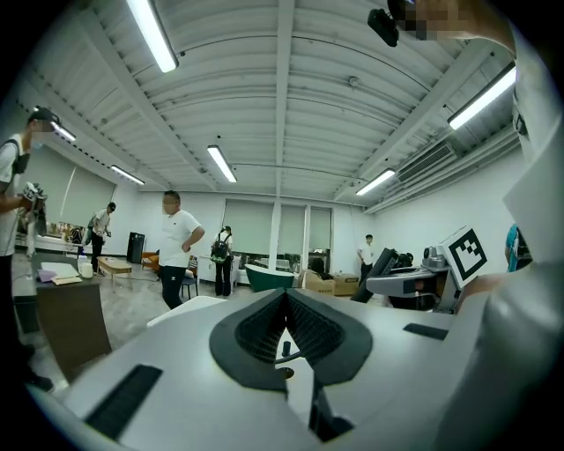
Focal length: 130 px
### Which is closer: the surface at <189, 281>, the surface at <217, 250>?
It's the surface at <189, 281>.

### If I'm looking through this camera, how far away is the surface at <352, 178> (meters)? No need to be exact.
The depth is 2.5m.

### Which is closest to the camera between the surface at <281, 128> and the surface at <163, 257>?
The surface at <163, 257> is nearer.

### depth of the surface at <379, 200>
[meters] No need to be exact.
3.6m from the camera.

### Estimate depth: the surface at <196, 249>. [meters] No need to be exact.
About 3.6m from the camera.

